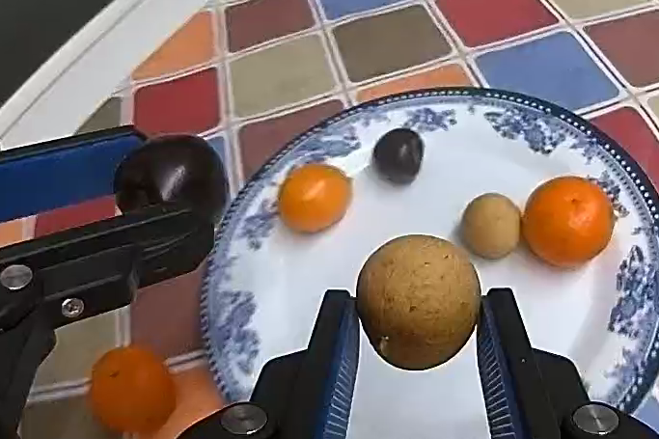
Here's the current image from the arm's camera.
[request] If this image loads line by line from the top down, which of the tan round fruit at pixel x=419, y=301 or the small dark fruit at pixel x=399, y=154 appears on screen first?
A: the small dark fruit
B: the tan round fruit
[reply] A
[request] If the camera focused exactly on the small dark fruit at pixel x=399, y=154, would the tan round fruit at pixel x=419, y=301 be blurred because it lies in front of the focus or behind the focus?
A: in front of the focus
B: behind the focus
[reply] A
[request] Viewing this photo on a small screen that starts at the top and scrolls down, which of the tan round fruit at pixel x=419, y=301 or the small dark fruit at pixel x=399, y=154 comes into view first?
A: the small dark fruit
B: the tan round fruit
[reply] A
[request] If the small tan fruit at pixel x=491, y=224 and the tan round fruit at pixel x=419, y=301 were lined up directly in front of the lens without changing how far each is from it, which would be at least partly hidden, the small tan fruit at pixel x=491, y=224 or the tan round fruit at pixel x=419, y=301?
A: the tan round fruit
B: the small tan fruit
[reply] B
